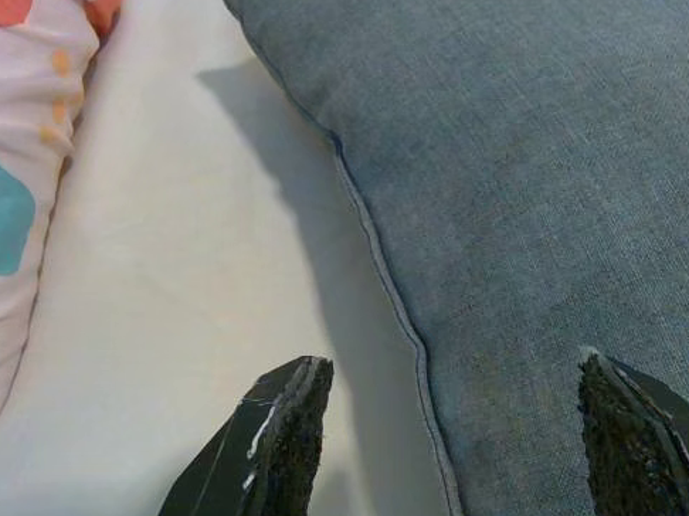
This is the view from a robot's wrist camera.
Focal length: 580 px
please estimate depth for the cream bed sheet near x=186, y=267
280 millimeters.
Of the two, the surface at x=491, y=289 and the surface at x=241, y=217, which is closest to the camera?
The surface at x=491, y=289.
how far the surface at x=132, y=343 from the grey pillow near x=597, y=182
200 millimeters.
